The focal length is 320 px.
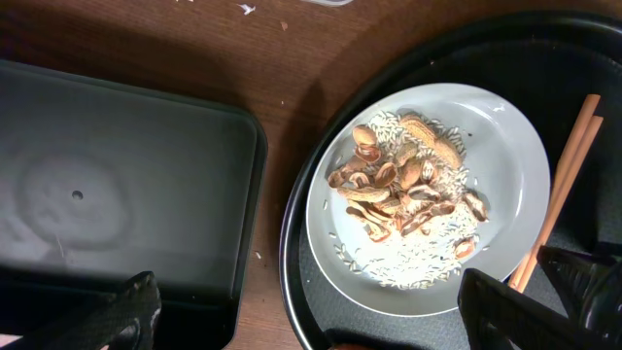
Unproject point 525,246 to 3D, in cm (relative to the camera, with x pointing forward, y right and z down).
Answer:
(26.6, 18.1, 6.0)

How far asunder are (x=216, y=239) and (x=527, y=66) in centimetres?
27.0

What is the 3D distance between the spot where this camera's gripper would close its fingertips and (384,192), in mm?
151

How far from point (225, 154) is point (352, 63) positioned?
11.2cm

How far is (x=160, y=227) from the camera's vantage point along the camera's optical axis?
243 mm

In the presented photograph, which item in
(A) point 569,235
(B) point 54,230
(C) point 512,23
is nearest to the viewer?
(C) point 512,23

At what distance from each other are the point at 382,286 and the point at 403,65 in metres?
0.180

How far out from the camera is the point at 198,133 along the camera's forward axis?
0.745ft

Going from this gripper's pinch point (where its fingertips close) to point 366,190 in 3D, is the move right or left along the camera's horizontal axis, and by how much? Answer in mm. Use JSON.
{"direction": "right", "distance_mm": 42}

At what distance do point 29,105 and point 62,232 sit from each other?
9.4 centimetres

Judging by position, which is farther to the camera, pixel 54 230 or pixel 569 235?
pixel 569 235

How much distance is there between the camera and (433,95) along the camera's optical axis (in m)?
0.219

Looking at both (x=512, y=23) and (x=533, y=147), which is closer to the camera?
(x=512, y=23)

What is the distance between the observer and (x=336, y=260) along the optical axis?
0.258m

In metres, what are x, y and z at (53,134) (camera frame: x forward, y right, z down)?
(0.219, -0.181, -0.029)

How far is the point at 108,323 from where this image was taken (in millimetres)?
72

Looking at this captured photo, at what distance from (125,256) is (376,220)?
0.652ft

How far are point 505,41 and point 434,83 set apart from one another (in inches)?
2.23

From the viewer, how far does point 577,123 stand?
0.246m

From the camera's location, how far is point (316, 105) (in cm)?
23.0

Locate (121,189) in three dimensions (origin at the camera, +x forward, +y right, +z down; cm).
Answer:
(23.2, -14.1, 1.0)

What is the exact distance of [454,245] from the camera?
0.264 m

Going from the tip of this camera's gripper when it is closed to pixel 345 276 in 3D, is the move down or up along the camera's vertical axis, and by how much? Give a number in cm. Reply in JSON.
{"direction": "down", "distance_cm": 5.1}

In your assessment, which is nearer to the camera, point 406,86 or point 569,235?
point 406,86

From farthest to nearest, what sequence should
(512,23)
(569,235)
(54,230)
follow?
(569,235), (54,230), (512,23)

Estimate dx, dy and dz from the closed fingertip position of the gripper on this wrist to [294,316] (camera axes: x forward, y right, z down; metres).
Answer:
(0.158, -0.013, 0.079)

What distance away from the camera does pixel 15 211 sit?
9.06 inches
